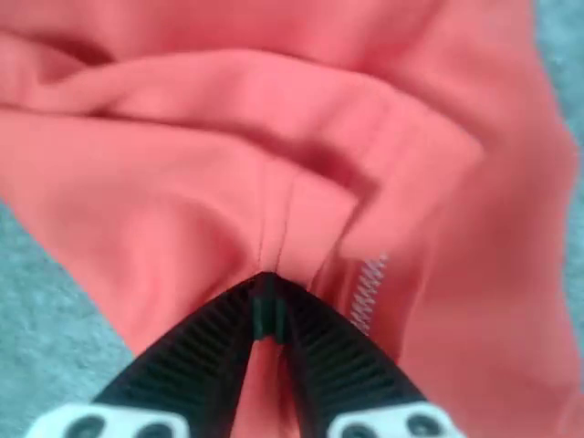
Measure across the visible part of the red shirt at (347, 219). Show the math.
True size ≈ 14.8 cm
Opposite edges: (17, 219), (565, 219)
Size in pixels = 565 − 17 = 548 px
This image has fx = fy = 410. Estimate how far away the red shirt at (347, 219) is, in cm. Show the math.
Depth = focal length × true size ÷ size in pixels = 410 × 14.8 ÷ 548 = 11.1 cm
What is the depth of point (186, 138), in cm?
10.3
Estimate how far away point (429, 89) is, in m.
0.098
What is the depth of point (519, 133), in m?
0.101
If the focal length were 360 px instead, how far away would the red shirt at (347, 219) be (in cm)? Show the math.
Depth = focal length × true size ÷ size in pixels = 360 × 14.8 ÷ 548 = 9.7 cm
